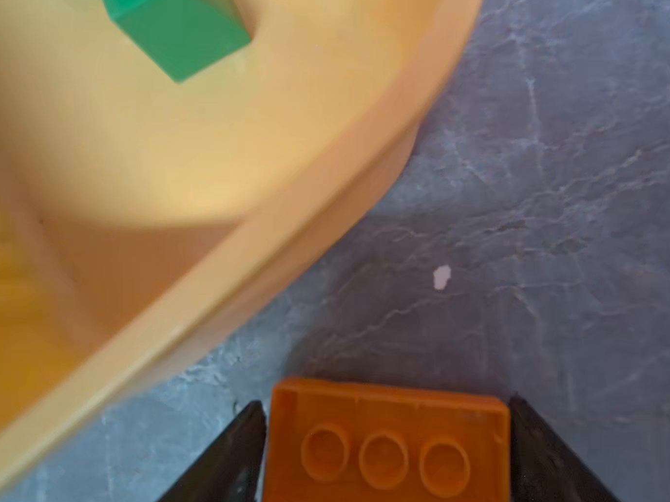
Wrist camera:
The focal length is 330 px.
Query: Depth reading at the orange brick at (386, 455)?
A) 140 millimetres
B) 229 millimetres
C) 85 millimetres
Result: C
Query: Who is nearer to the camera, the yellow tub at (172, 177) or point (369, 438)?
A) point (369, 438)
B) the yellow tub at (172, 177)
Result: A
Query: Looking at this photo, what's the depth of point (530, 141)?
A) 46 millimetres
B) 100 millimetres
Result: B
